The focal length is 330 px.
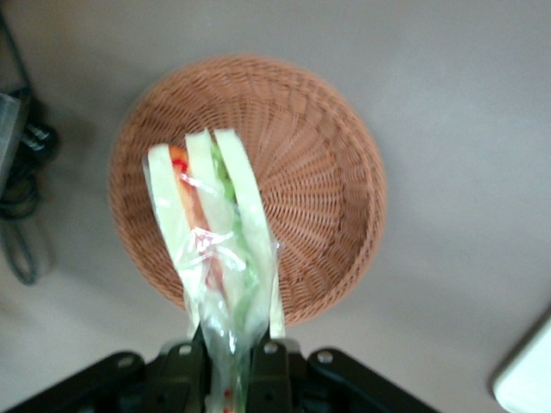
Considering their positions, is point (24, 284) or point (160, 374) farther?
point (24, 284)

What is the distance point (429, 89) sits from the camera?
341 mm

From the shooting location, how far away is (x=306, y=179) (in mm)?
371

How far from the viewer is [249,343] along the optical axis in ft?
0.40

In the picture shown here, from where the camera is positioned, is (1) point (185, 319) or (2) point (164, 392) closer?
(2) point (164, 392)

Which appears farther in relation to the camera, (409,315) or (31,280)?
(31,280)

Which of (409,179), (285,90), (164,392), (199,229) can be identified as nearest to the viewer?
(164,392)

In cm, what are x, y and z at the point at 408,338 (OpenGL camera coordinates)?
(16.9, -16.5, -42.9)

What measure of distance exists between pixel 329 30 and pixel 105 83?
0.842 feet

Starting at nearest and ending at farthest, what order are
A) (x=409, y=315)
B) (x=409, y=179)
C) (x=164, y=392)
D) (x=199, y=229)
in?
(x=164, y=392), (x=199, y=229), (x=409, y=179), (x=409, y=315)

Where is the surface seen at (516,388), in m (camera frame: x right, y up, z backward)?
(0.305, -0.227, -0.426)

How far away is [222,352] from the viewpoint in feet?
0.40

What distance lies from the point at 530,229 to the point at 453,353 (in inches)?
7.15

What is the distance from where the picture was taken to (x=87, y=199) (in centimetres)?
42.8

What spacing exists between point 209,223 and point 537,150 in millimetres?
372

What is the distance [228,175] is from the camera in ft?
0.47

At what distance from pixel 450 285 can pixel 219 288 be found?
1.188ft

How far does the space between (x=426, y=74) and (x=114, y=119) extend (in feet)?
1.15

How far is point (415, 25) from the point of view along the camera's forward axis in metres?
0.33

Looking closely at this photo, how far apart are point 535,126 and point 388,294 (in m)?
0.24

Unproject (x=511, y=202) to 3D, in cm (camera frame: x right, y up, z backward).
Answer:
(25.7, 0.9, -36.4)

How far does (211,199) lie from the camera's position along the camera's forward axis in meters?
0.14

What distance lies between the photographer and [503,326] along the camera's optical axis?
408mm
